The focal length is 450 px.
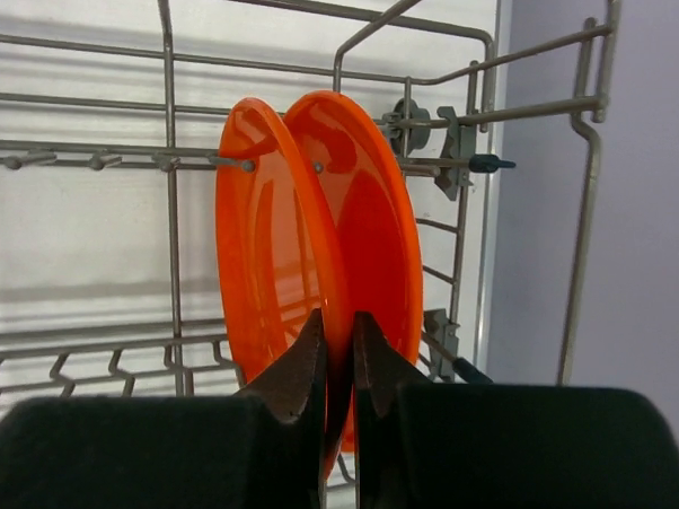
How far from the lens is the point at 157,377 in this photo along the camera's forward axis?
0.27 metres

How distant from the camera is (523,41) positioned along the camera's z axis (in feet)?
1.06

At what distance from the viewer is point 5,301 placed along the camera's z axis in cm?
24.2

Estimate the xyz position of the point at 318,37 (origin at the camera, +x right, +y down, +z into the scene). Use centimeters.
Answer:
(-1.3, -13.4, 27.2)

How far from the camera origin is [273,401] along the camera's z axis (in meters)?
0.08

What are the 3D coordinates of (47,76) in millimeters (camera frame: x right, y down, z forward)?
(-153, -93, 230)

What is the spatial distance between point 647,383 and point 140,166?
325 millimetres

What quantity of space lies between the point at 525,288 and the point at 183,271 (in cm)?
25.4

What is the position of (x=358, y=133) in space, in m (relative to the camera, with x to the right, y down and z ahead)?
(0.006, -0.041, 0.149)

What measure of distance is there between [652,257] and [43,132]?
1.143 ft

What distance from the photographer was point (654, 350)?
0.848ft

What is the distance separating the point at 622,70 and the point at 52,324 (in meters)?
0.37

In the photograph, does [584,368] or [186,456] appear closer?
[186,456]

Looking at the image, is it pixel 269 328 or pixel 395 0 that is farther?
pixel 395 0

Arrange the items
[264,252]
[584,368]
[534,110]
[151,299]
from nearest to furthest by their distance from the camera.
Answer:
[534,110], [264,252], [151,299], [584,368]

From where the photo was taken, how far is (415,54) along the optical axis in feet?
0.96

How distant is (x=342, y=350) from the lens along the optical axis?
0.380ft

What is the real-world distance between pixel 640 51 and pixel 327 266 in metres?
0.26

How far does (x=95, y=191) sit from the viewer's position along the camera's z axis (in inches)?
9.75

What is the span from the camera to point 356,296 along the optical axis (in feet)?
0.56

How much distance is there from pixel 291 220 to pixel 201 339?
0.393 ft

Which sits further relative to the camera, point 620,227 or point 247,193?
point 620,227

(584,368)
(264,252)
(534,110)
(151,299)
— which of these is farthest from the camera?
(584,368)
